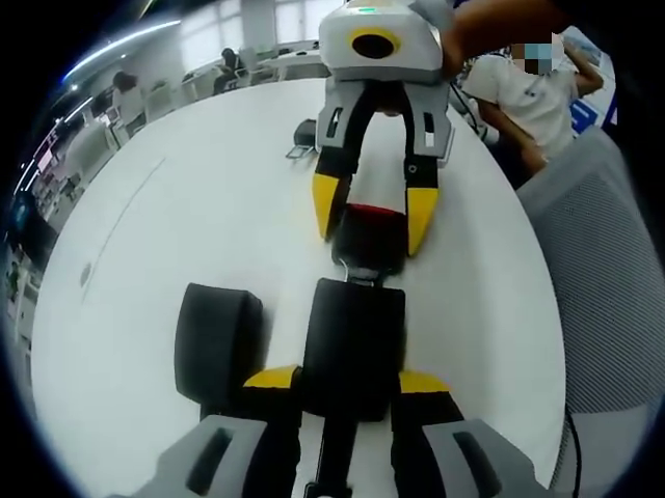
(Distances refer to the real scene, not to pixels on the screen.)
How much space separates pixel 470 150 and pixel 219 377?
1.292ft

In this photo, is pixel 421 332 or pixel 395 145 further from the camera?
pixel 395 145

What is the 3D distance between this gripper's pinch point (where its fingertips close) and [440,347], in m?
0.062

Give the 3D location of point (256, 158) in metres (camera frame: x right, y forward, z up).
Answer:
(-0.108, 0.235, 0.139)

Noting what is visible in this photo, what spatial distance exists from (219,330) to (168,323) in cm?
7.3

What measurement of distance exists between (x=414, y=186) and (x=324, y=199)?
2.52 inches

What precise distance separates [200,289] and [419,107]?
0.617 feet

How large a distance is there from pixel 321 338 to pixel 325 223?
0.290 ft

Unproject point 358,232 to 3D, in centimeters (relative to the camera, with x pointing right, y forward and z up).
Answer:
(1.1, 14.6, 2.4)

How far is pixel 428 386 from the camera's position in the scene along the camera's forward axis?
84 millimetres

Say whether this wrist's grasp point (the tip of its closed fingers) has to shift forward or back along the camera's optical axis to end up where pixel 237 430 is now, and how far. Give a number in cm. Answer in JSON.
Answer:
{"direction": "back", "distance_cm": 6.4}

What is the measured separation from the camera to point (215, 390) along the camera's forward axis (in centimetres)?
9.5

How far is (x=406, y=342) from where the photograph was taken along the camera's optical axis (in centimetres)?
13.1

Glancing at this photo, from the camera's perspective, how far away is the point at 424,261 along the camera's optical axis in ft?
0.528

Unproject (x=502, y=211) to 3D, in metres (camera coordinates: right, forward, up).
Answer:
(0.181, 0.196, 0.066)

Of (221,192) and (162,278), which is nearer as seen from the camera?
(162,278)

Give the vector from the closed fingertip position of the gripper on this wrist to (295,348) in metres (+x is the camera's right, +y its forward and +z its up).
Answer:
(-0.033, 0.013, 0.009)

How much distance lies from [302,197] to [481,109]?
90.7 cm

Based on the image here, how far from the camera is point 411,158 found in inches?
5.07

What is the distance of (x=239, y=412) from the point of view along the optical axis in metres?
0.063

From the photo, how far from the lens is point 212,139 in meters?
0.283

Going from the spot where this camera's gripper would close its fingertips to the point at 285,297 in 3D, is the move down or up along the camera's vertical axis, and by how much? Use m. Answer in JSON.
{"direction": "up", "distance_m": 0.039}

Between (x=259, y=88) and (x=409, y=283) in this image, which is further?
(x=259, y=88)

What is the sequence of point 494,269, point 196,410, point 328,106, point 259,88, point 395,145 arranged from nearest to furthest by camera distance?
point 196,410
point 328,106
point 494,269
point 395,145
point 259,88

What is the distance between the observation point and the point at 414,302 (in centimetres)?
14.5

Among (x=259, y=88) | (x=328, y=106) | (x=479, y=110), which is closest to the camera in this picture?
(x=328, y=106)

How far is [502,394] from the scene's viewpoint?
0.107m
